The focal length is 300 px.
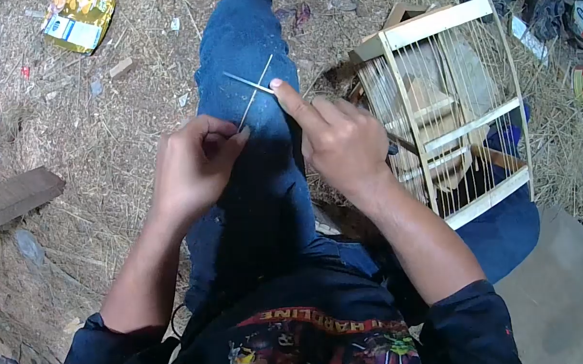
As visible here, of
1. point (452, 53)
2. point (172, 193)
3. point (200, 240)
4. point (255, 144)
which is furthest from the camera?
point (452, 53)

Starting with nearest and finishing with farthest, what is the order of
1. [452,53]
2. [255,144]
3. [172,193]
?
[172,193], [255,144], [452,53]

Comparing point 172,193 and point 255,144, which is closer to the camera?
point 172,193

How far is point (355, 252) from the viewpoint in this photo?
54.3cm

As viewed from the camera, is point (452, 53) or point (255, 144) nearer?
point (255, 144)

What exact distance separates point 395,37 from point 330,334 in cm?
36.3

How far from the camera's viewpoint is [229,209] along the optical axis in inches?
15.04

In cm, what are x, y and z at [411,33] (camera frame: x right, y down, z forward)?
(16.3, -18.6, 32.8)

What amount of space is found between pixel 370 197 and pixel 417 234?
0.076 meters

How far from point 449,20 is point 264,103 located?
281mm

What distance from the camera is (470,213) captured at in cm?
40.6

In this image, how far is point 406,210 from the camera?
12.86 inches

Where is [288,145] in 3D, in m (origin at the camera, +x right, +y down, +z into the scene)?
(-0.004, -0.046, 0.375)

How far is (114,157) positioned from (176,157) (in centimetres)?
65.9

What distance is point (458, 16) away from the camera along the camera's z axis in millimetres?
317

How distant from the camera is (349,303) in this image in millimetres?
382

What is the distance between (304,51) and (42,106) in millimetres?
889

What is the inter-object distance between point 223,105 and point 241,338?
0.262 metres

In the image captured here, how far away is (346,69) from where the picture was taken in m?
0.719

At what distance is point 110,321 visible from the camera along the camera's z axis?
0.298m

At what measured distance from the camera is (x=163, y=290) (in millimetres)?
328

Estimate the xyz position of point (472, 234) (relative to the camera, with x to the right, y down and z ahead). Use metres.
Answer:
(0.316, 0.094, 0.441)

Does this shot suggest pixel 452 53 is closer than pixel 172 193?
No
